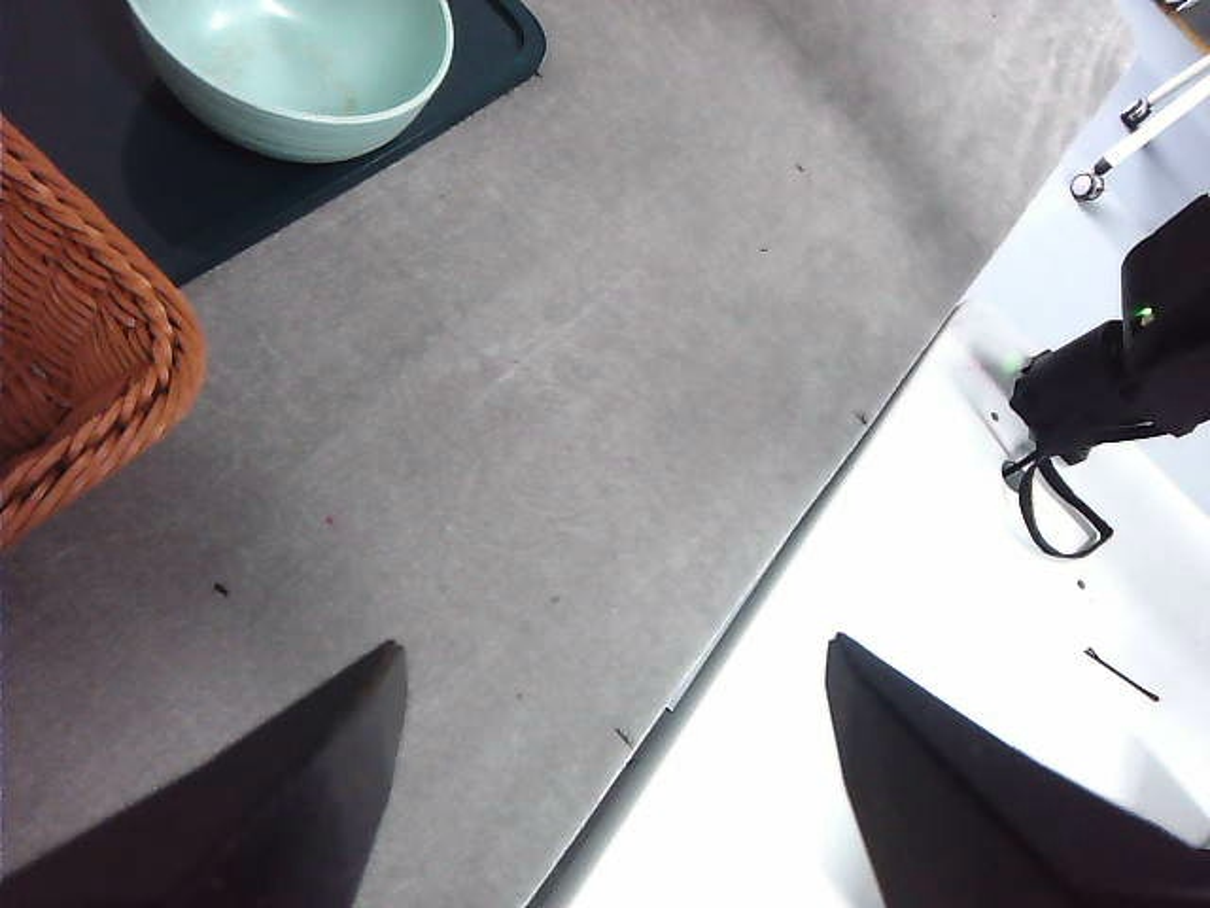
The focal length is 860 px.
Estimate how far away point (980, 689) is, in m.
0.427
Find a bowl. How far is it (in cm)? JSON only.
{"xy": [293, 67], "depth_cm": 37.9}
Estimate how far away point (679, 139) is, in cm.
47.6
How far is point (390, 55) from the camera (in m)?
0.378
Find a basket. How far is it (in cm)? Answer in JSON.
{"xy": [76, 360], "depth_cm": 27.8}
